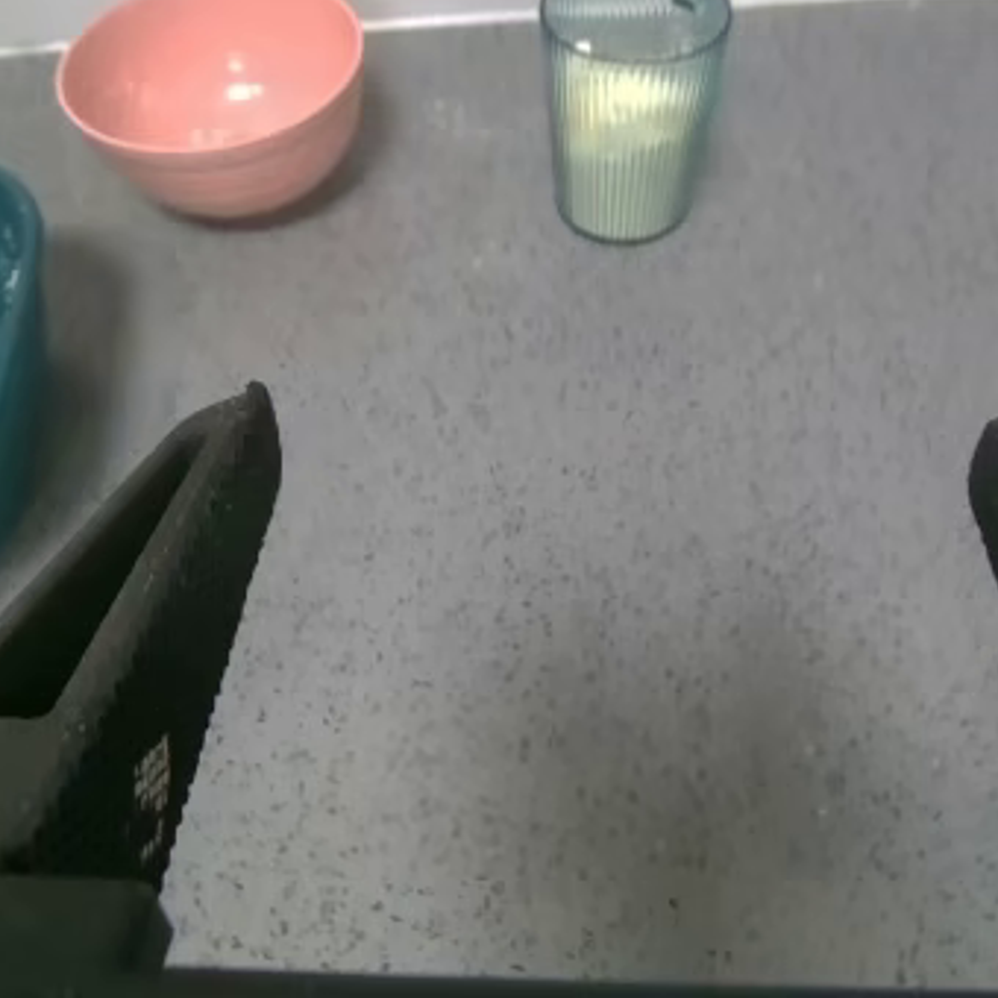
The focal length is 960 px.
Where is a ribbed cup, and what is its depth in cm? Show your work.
Pixel: (632, 10)
Edges: (550, 98), (714, 98)
Apparent size = 714 - 550 = 164 px
Real size ≈ 7.4 cm
Distance from the camera = focal length · real size / apparent size = 960 · 7.4 / 164 = 43.3 cm
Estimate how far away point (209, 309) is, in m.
0.467
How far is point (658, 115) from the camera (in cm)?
42.3
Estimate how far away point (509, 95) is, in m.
0.556
